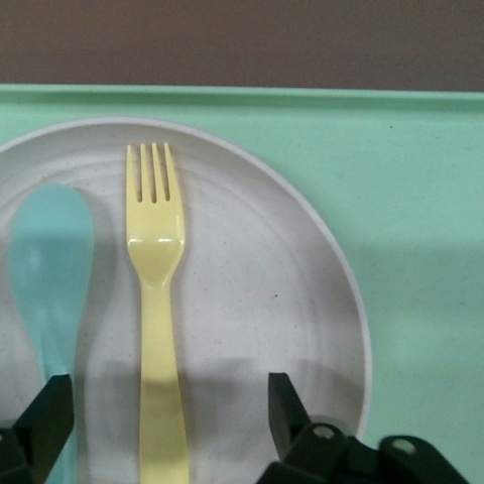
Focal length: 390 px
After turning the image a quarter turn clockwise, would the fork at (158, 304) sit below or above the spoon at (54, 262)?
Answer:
below
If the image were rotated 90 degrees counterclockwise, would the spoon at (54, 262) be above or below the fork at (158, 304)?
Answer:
below
